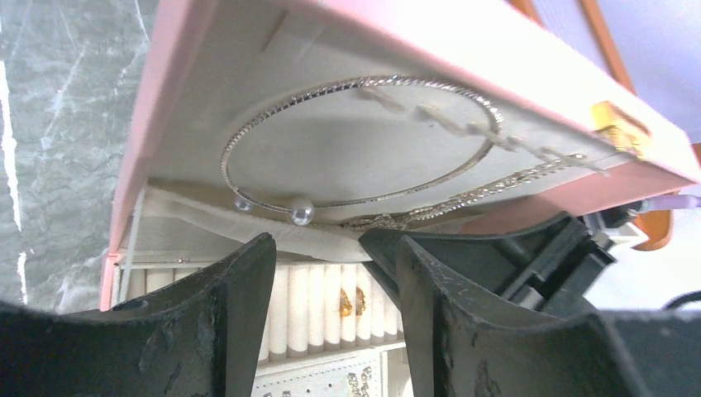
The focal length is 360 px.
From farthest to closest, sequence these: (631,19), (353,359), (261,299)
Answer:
(631,19), (353,359), (261,299)

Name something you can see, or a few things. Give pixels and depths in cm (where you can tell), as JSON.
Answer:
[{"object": "thin chain", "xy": [496, 186]}, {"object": "lid", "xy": [190, 124], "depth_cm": 10.8}]

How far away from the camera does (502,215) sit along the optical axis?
23.6 centimetres

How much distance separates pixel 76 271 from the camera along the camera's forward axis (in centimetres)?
21.9

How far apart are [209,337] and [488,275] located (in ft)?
0.509

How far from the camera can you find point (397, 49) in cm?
8.2

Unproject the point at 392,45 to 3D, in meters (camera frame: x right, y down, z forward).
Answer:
(0.010, -0.035, 0.081)

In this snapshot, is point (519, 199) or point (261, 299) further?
point (519, 199)

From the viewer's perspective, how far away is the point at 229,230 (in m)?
0.183

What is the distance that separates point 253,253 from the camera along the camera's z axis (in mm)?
118

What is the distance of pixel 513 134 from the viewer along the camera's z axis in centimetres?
13.0

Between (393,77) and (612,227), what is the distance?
0.200m

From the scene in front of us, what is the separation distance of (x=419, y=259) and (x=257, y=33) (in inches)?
3.01

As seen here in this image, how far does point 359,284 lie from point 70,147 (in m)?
0.210

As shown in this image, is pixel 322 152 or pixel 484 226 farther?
pixel 484 226

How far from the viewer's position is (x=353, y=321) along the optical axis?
0.249 metres

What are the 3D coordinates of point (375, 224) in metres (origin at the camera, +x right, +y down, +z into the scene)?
(0.017, 0.015, 0.231)

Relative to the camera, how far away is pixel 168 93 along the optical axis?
0.273 feet
